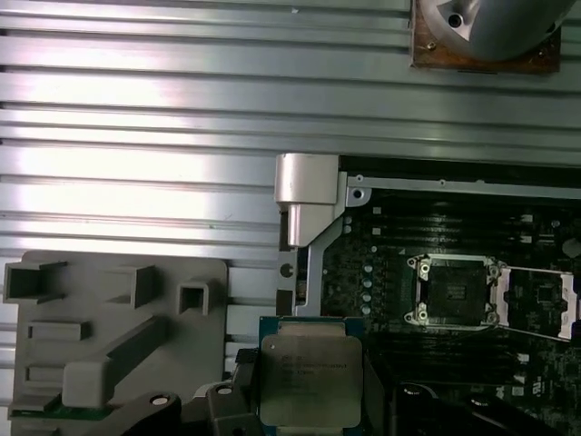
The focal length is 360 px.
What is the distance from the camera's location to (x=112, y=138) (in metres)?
0.387

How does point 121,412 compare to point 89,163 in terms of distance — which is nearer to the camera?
point 121,412

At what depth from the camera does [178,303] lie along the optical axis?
1.107 feet

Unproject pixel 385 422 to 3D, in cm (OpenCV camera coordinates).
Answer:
(3.0, 6.2, 11.1)

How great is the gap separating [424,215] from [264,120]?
194mm

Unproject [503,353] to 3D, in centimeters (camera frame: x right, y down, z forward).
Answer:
(21.5, 13.2, 35.8)

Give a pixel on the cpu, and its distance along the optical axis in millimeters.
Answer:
(303,380), 150 millimeters

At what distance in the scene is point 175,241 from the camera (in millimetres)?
385

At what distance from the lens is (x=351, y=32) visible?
390 millimetres

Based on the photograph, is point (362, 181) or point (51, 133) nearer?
point (362, 181)

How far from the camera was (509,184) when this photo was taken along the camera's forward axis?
0.214m

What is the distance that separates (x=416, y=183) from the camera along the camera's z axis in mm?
215

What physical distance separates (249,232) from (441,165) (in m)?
0.221

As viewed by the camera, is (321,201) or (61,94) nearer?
(321,201)

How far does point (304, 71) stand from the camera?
1.275 ft

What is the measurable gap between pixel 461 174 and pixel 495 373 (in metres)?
0.250

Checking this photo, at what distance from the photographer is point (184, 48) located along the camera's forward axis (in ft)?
1.276

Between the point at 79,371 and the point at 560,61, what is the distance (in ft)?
1.768
